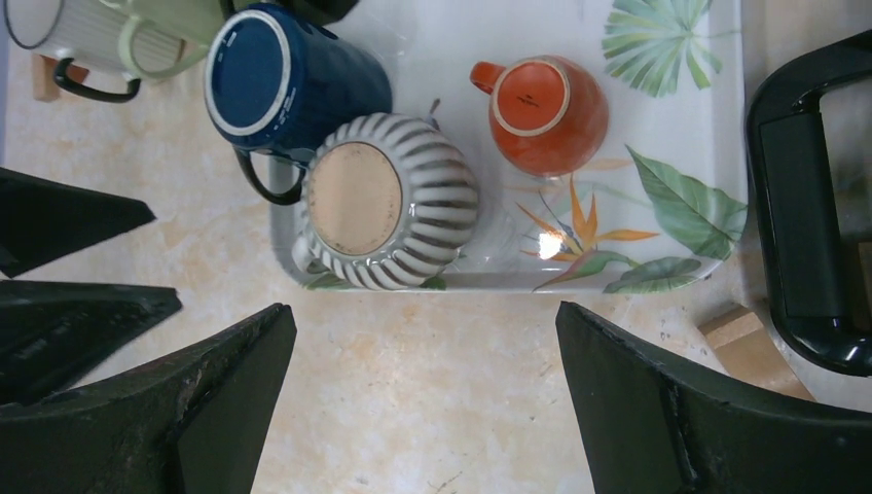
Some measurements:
With image rows numbered from the top starting at zero, is the row number of the orange mug at pixel (549, 107) larger than that of the striped white mug at pixel (389, 201)? no
Scanning this image right to left, as in Arabic, would you reach the blue mug at pixel (295, 82) after or before the centre? after
Would moving the orange mug at pixel (549, 107) leftward in the camera view bring it horizontally closer to the striped white mug at pixel (389, 201)? yes
Sweeping sideways from the photo's centre, which direction gets you to the edge without ever passing the blue mug at pixel (295, 82), right or left? right
If you swept your eyes down from the top edge of the picture, which of the striped white mug at pixel (389, 201) or the orange mug at pixel (549, 107) would you come to first? the orange mug
